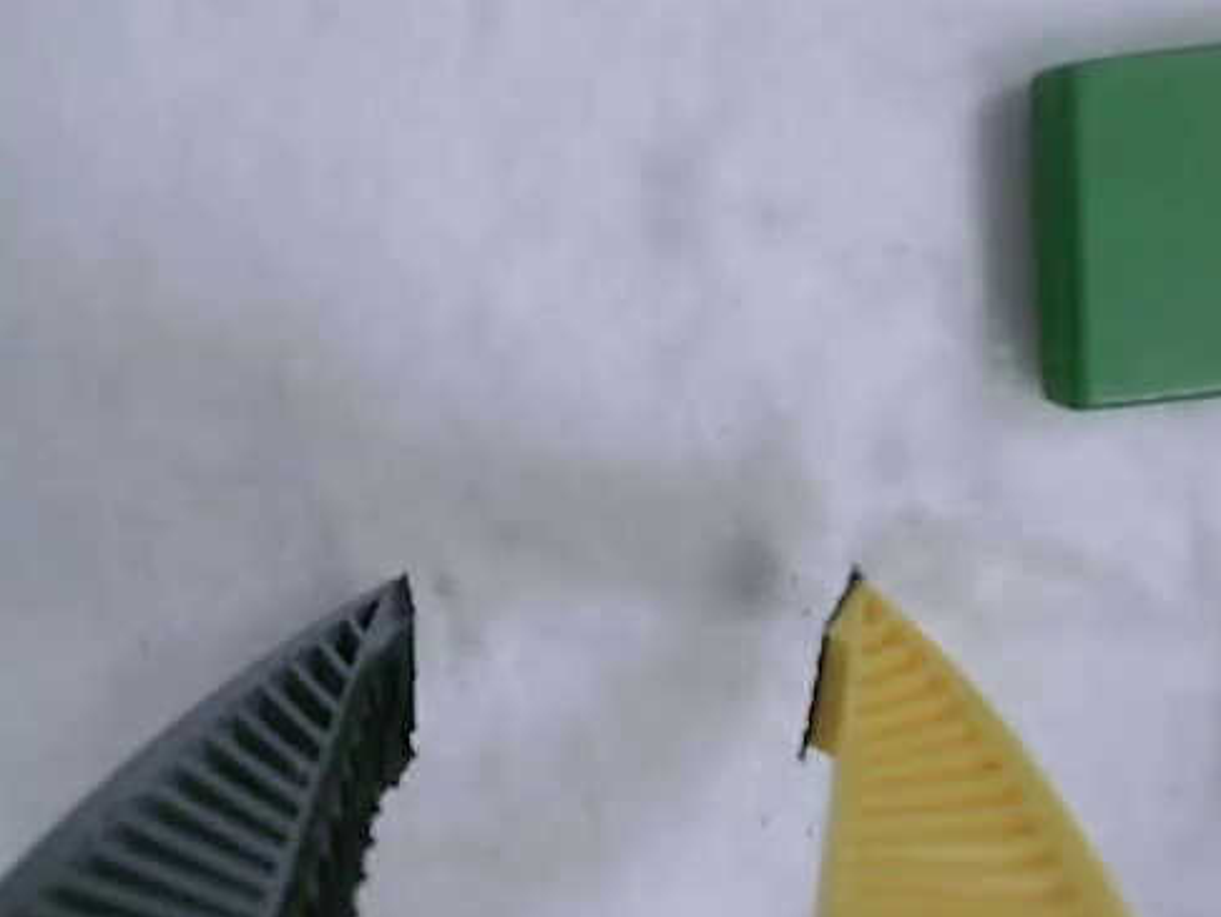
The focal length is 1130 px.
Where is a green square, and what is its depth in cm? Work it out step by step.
Position in the image: (1159, 227)
Edges: (1156, 51), (1156, 400)
Size in pixels = 400 − 51 = 349 px
Actual size ≈ 3.5 cm
Distance = focal length × actual size / size in pixels = 1130 × 3.5 / 349 = 11.3 cm
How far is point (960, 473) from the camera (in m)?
0.130
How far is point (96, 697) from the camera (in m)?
0.139
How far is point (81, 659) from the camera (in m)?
0.138
